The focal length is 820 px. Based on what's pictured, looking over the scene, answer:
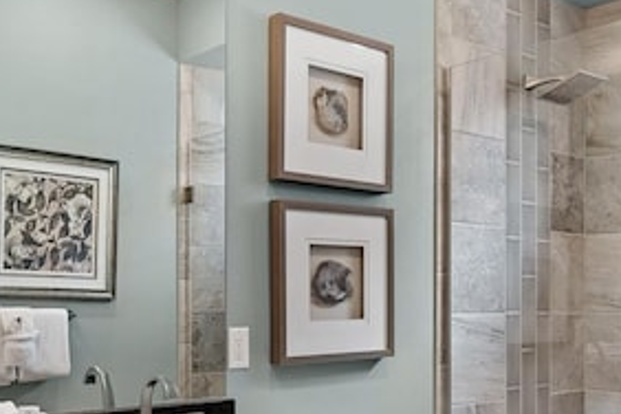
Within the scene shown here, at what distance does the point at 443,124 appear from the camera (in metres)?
2.84

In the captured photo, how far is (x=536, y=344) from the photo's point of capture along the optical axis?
2.94m

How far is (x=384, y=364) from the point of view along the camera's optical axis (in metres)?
2.59

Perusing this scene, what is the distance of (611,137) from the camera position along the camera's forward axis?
9.70 ft

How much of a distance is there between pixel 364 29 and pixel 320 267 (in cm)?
78

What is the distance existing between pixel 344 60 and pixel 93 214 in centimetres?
95

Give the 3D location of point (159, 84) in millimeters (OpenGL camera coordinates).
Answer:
(-394, 314, -2143)

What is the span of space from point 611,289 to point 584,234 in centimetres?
22

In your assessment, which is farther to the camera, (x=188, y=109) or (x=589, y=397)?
(x=589, y=397)

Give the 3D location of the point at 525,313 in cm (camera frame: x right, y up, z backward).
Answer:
(76, -38, -294)

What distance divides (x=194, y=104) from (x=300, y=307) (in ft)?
2.12

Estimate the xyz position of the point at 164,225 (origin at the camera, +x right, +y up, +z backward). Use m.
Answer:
(-0.38, -0.05, -2.11)

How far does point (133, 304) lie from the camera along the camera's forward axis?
2025 mm

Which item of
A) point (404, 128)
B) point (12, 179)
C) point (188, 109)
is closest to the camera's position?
point (12, 179)

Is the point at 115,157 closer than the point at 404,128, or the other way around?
the point at 115,157

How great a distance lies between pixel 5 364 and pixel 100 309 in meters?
0.27

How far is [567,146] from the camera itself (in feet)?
9.93

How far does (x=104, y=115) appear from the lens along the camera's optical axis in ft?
6.66

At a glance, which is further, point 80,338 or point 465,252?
point 465,252

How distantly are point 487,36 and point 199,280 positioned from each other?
1508 millimetres

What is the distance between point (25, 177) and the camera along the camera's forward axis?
73.3 inches

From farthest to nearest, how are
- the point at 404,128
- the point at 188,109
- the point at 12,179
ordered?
the point at 404,128 → the point at 188,109 → the point at 12,179

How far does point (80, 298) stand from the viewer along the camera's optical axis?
1.94 meters
